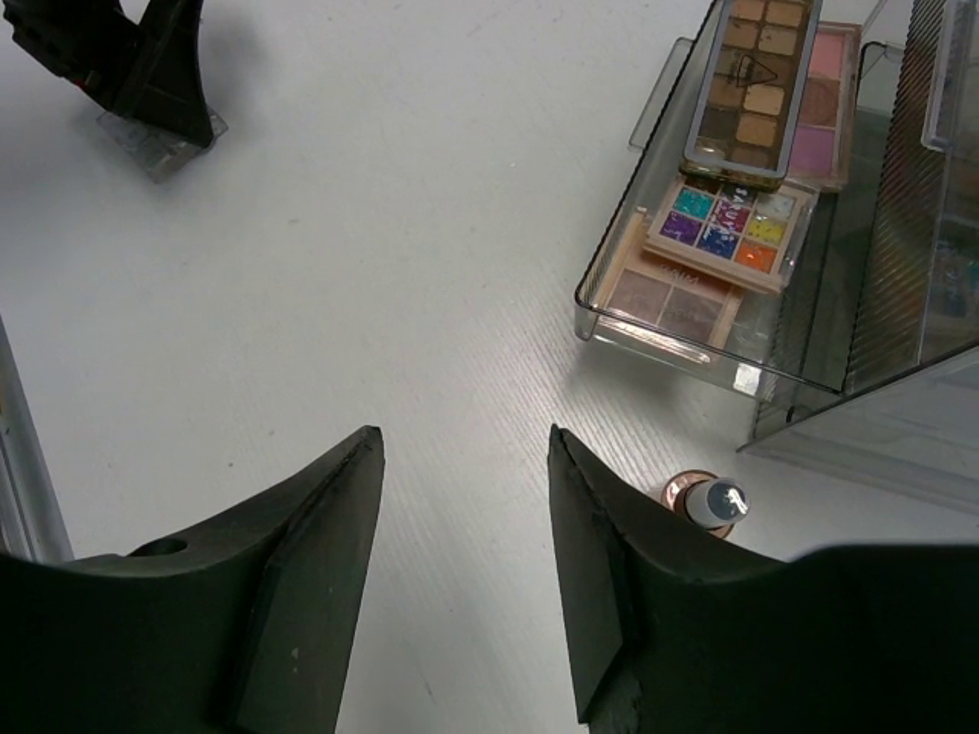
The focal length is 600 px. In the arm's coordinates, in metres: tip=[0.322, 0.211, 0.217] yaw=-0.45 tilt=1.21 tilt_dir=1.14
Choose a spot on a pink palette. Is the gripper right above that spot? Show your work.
Pink palette: at (823, 130)
Spot straight below the gripper: (495, 518)
Error right in the picture ≈ 0.181 m
Error up in the picture ≈ 0.201 m
Picture right, in the arm's axes = (cos(yaw), sin(yaw)) = (cos(-0.45), sin(-0.45)) = (0.900, -0.435)
Picture up, in the arm's axes = (-sin(yaw), cos(yaw)) = (0.435, 0.900)
Move = error right × picture right + error up × picture up = 0.181 × (0.900, -0.435) + 0.201 × (0.435, 0.900) = (0.250, 0.102) m
New position = tip + move = (0.322, 0.211) + (0.250, 0.102) = (0.572, 0.313) m
Distance to move = √(0.250² + 0.102²) = 0.270 m
Lined up (within 0.02 m)? 0.270 ≥ 0.02, so no
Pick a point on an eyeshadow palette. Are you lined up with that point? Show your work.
Eyeshadow palette: at (739, 144)
Spot straight below the gripper: (495, 518)
Error right in the picture ≈ 0.129 m
Error up in the picture ≈ 0.183 m
Picture right, in the arm's axes = (cos(yaw), sin(yaw)) = (cos(-0.45), sin(-0.45)) = (0.900, -0.435)
Picture up, in the arm's axes = (-sin(yaw), cos(yaw)) = (0.435, 0.900)
Move = error right × picture right + error up × picture up = 0.129 × (0.900, -0.435) + 0.183 × (0.435, 0.900) = (0.196, 0.109) m
New position = tip + move = (0.322, 0.211) + (0.196, 0.109) = (0.518, 0.320) m
Distance to move = √(0.196² + 0.109²) = 0.224 m
Lined up (within 0.02 m)? 0.224 ≥ 0.02, so no
